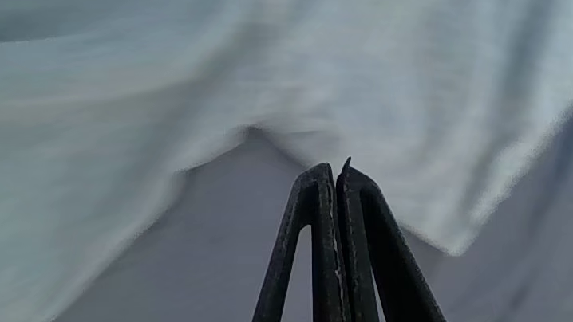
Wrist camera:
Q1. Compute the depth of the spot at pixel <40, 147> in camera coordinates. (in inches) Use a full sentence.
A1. The spot at pixel <40, 147> sits 10.2 inches from the camera.

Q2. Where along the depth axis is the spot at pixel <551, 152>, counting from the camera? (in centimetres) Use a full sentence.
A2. In this image, the depth of the spot at pixel <551, 152> is roughly 42.8 centimetres.

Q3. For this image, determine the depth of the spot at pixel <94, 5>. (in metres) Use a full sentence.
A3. From the lens, the spot at pixel <94, 5> is about 0.249 metres away.

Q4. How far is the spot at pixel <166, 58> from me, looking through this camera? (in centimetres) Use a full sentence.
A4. The distance between the lens and the spot at pixel <166, 58> is 26.2 centimetres.

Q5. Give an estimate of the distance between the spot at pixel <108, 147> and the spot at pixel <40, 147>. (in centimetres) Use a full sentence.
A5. Taking depth into account, the spot at pixel <108, 147> and the spot at pixel <40, 147> are 3.3 centimetres apart.

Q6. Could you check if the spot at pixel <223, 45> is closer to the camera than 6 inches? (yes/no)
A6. no

